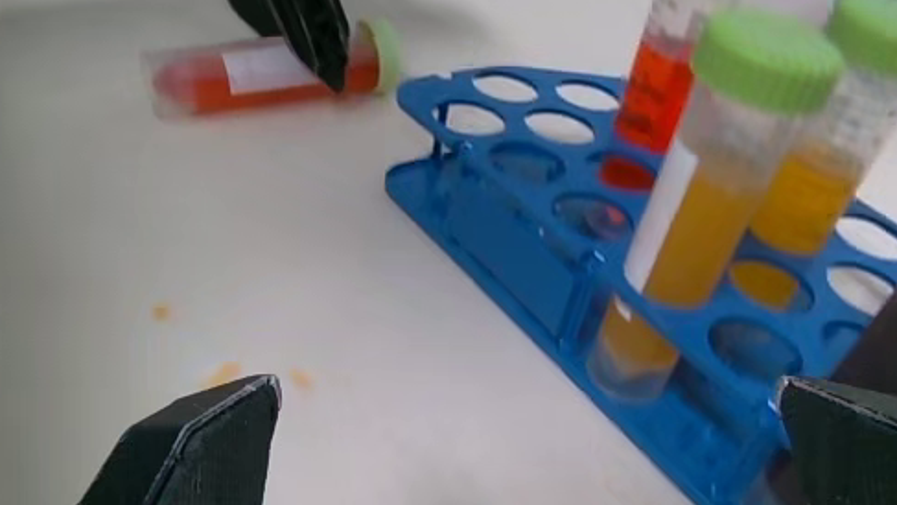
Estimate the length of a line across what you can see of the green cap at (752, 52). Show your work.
Real size: about 3.4 cm
Edges: (705, 31), (832, 89)
Size in the image = sqrt((832 - 705)^2 + (89 - 31)^2) = 140 px
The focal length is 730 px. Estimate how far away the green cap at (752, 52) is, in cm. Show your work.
Distance from the camera = focal length * real size / size in the image = 730 * 3.4 / 140 = 17.7 cm
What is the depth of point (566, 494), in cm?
22.4
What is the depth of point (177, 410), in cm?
8.1
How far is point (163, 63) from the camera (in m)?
0.317
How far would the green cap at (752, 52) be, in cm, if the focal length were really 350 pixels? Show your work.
Distance from the camera = focal length * real size / size in the image = 350 * 3.4 / 140 = 8.5 cm
